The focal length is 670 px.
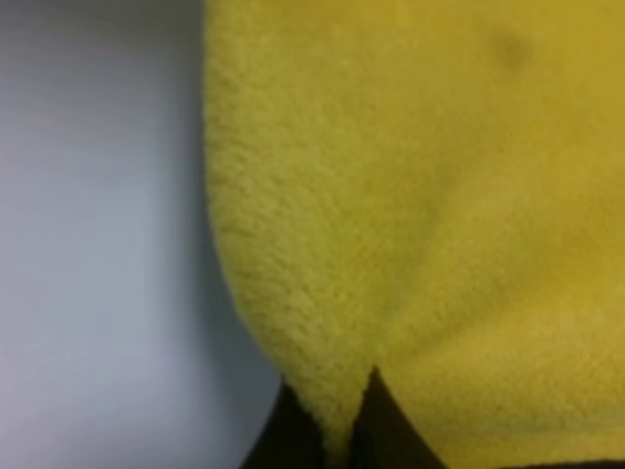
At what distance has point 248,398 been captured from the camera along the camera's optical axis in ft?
0.56

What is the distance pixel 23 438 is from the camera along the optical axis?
0.559 ft

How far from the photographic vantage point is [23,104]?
15.2 centimetres

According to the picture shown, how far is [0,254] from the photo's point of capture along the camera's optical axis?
15.9 centimetres

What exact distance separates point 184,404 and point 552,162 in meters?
0.11

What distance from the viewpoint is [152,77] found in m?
0.15

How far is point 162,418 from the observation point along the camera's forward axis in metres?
0.17

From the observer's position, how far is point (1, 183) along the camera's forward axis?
0.511ft

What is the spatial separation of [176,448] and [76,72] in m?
0.10

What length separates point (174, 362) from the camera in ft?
0.55

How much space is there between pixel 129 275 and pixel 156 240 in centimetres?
1.1

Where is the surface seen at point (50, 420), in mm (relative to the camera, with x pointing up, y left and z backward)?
(-47, 66, -169)

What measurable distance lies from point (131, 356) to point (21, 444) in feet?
0.12

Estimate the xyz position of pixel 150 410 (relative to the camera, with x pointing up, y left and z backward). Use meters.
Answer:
(-0.045, 0.041, -0.170)

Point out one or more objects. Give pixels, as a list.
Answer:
- towel (450, 198)
